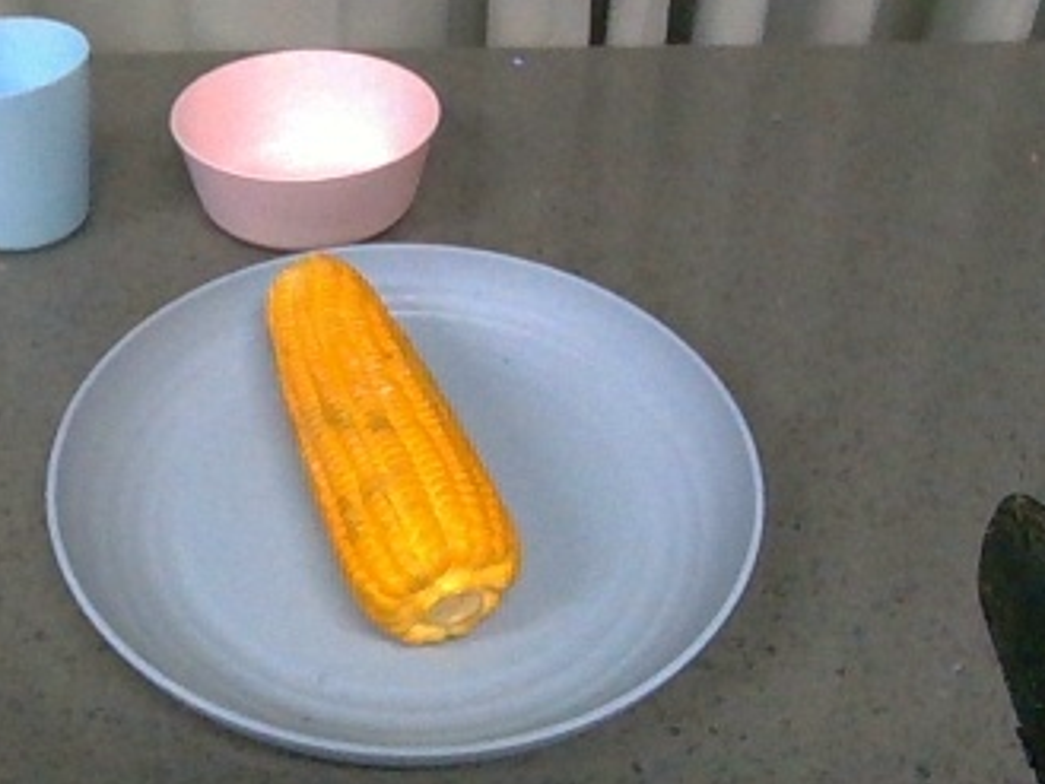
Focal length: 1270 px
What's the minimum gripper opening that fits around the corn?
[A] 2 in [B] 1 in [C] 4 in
A
